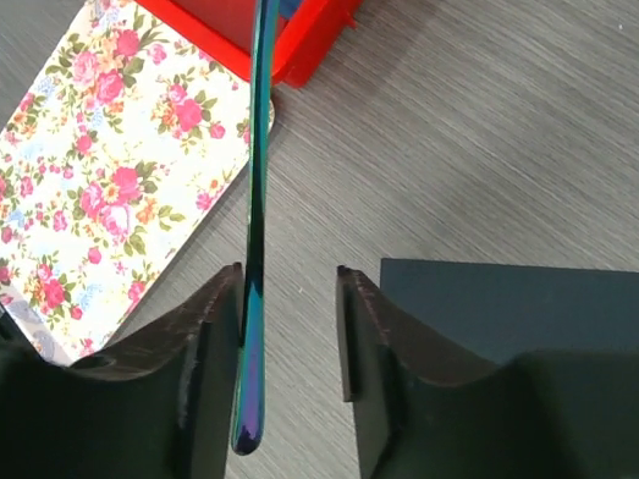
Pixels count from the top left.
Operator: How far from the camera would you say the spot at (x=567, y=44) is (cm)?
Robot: Roughly 30.1 cm.
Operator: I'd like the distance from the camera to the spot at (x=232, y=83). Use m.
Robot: I'd say 0.367 m.
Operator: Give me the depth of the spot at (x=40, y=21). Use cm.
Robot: Its depth is about 43.0 cm.
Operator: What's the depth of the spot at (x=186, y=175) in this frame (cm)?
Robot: 37.8 cm or so.
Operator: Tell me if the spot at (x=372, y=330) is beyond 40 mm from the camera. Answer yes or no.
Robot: yes
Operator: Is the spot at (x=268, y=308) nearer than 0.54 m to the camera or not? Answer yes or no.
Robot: yes
